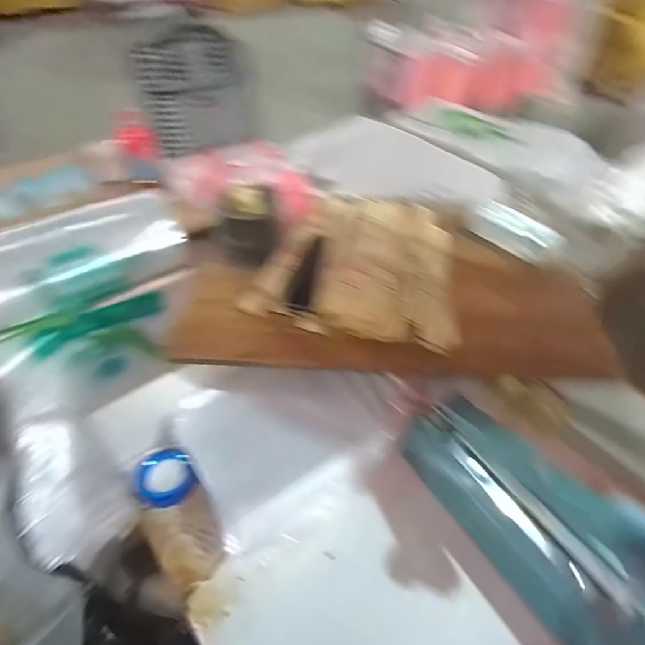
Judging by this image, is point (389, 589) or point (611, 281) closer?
point (389, 589)

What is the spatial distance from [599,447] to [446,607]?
263 millimetres

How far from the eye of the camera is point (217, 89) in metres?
1.157

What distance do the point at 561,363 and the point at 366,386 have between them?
24.6cm

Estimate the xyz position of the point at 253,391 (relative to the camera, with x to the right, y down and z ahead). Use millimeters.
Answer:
(-88, 87, 588)

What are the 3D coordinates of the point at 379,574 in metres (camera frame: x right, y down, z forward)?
(0.066, 0.285, 0.520)

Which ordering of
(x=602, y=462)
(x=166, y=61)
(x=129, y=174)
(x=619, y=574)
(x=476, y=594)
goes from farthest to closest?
(x=129, y=174) → (x=166, y=61) → (x=602, y=462) → (x=476, y=594) → (x=619, y=574)

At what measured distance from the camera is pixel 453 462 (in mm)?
545

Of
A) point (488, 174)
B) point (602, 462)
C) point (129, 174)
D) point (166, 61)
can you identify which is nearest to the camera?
point (602, 462)

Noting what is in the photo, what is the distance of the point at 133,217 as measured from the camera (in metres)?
1.038

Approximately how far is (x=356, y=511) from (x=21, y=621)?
415 millimetres

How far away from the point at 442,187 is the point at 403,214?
867mm

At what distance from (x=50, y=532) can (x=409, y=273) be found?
0.667m

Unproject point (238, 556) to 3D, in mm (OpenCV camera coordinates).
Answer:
(-94, 265, 528)

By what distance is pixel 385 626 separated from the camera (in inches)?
19.55

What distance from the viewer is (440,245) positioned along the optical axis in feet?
2.204

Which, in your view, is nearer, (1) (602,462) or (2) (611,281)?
(1) (602,462)

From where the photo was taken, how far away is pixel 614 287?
1490 mm

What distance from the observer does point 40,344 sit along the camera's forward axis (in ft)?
3.120

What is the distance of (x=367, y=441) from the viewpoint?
585mm

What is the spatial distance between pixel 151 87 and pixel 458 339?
3.304 feet

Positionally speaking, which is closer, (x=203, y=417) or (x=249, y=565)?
(x=249, y=565)

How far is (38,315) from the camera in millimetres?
941
